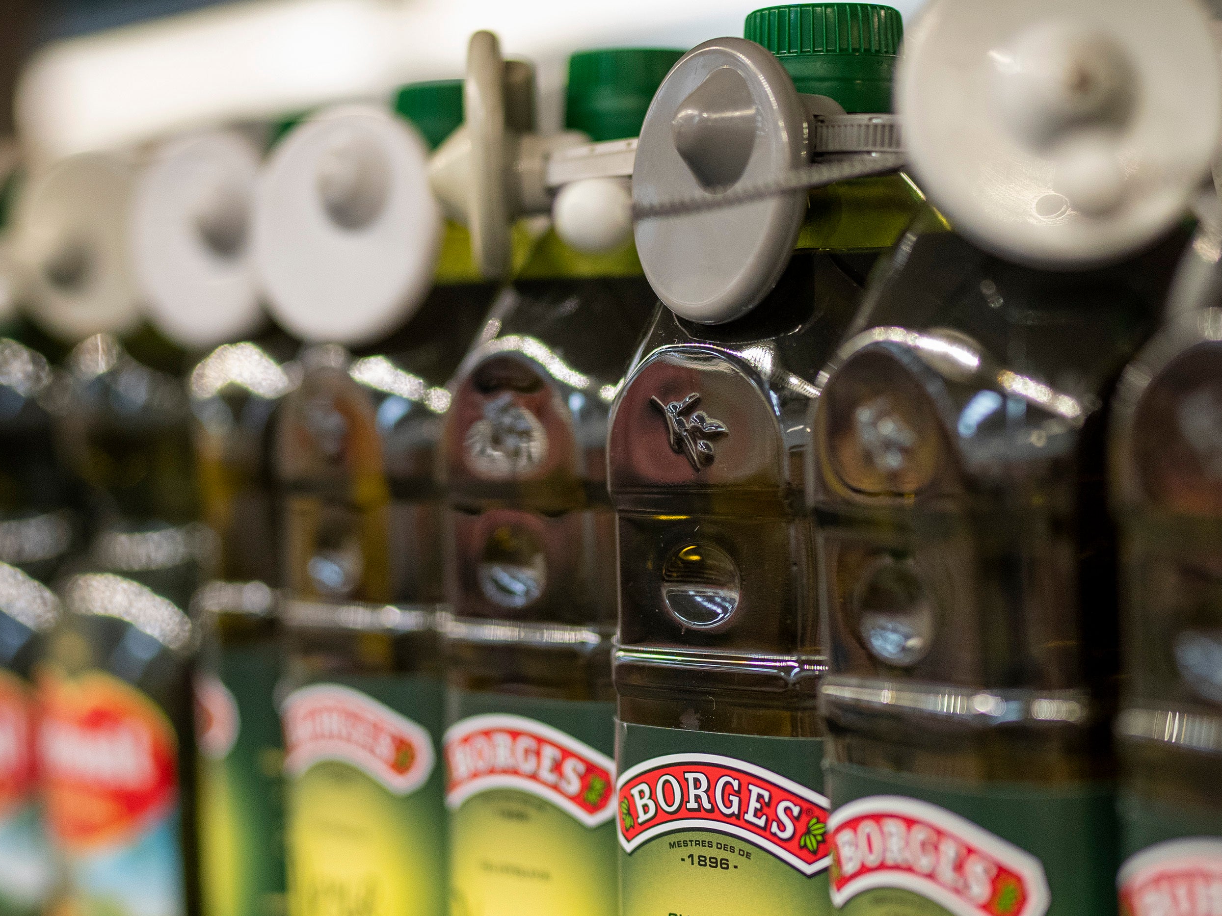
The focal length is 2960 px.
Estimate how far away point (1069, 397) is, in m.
0.491
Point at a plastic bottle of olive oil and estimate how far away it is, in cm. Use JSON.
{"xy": [372, 707], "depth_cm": 65.1}
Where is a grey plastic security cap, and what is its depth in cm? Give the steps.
Location: (716, 157)
Edges: (705, 321), (734, 38)
Size in pixels = √((734 - 705)² + (321 - 38)²) = 284 px
Physical size ≈ 5.2 cm
Depth = focal length × physical size / size in pixels = 2960 × 5.2 / 284 = 54.2 cm
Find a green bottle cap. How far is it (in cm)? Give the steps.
Location: (833, 49)
Edges: (749, 18), (893, 71)
Size in pixels = √((893 - 749)² + (71 - 18)²) = 153 px
Physical size ≈ 2.9 cm
Depth = focal length × physical size / size in pixels = 2960 × 2.9 / 153 = 56.1 cm
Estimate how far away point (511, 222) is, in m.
0.607
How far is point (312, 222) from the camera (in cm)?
65.2
